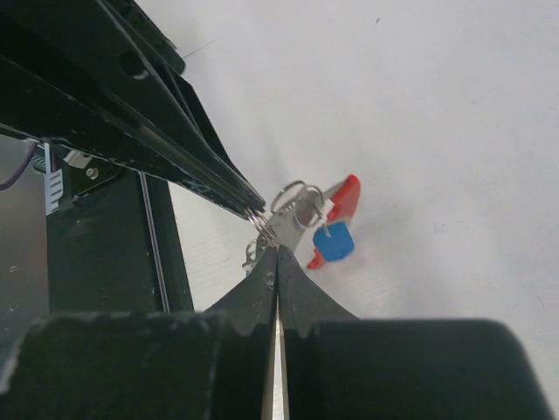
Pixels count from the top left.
Compared with the point at x=100, y=27, is the point at x=546, y=222 closer to the camera? -> No.
Can you tell how much farther the camera is from the point at x=306, y=87 than from the point at x=527, y=297? -> Around 107 mm.
Estimate how far the point at x=527, y=297 lies from the point at x=100, y=27 in the physical scene. -> Around 298 mm.
Can you tell if the point at x=388, y=227 is closer to the camera than the point at x=497, y=367? -> No.
